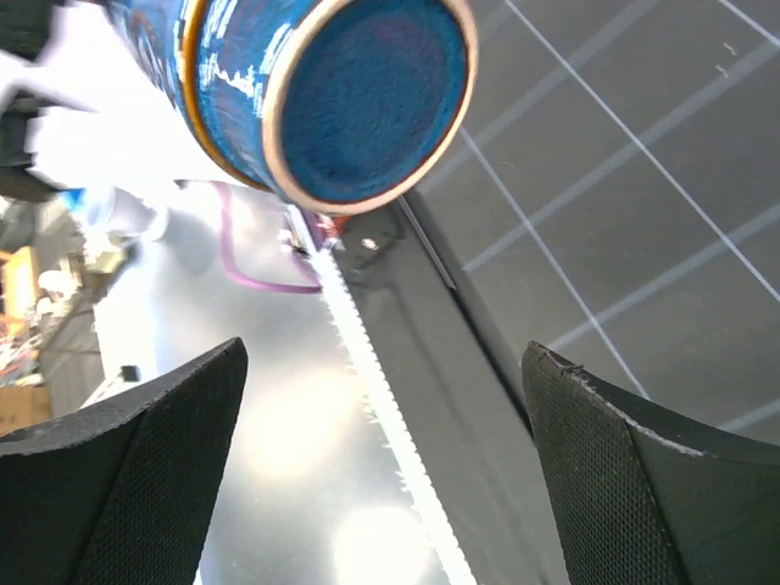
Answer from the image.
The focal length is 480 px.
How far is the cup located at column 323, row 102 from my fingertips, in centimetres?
The fingertips are 8.3 centimetres from the cup located at column 323, row 102.
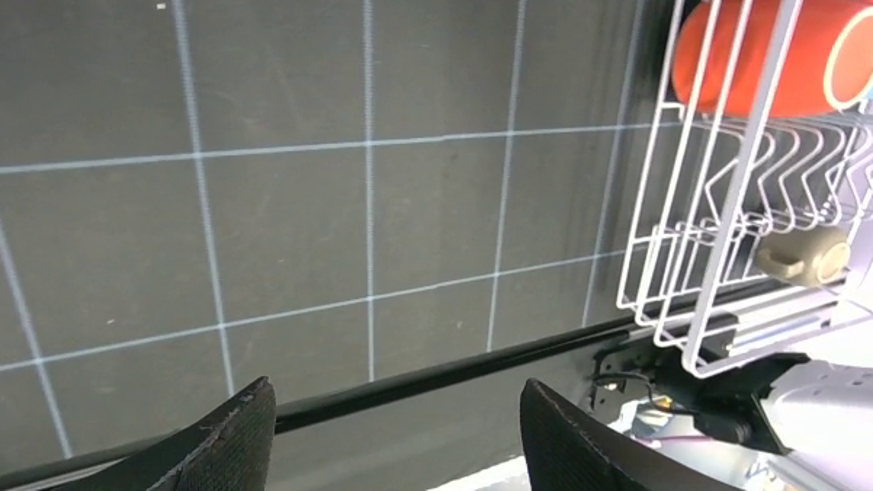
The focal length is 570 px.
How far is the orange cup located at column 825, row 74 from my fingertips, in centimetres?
The fingertips are 35.6 centimetres from the orange cup located at column 825, row 74.
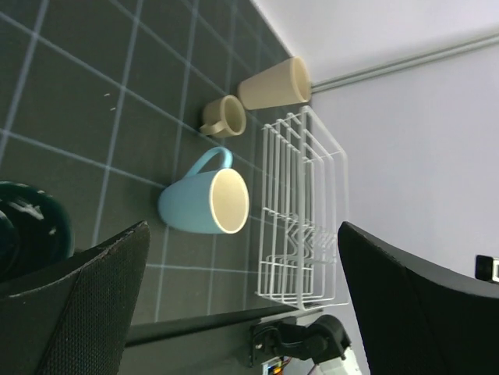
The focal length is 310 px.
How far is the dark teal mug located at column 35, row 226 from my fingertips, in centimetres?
The fingertips are 19.1 centimetres from the dark teal mug located at column 35, row 226.
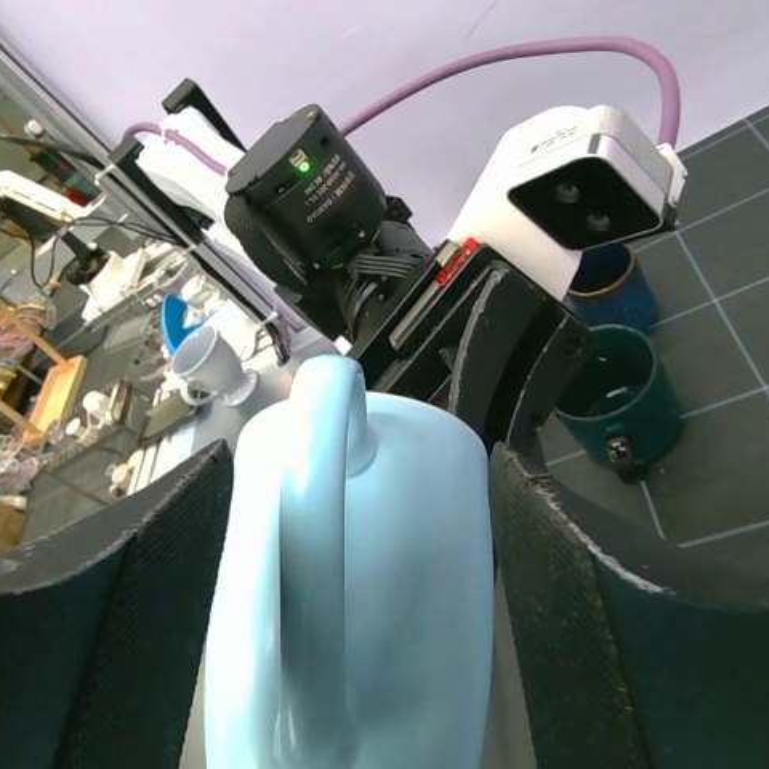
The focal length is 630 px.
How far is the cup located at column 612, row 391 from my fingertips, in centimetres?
The fingertips are 43.6 centimetres from the cup located at column 612, row 391.
